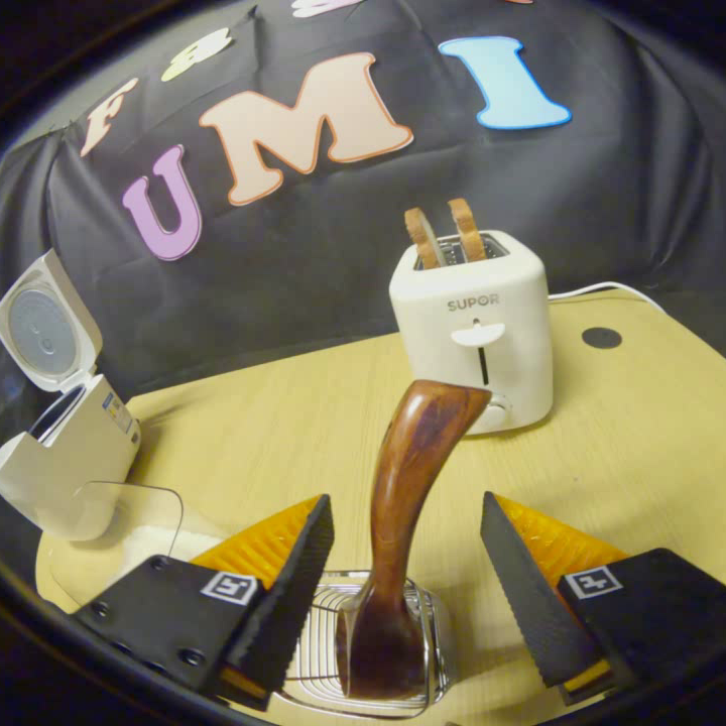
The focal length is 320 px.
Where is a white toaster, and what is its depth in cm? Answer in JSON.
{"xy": [469, 306], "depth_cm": 22.0}
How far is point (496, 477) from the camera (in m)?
0.252
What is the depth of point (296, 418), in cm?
39.9
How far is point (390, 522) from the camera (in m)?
0.095
